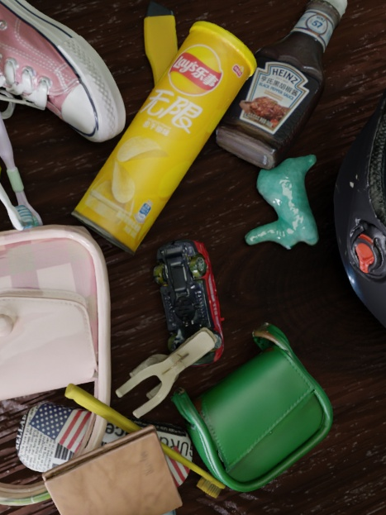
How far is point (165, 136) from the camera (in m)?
0.664
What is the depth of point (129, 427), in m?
0.657
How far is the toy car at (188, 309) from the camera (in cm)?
71.7
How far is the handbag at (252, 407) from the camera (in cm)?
70.1
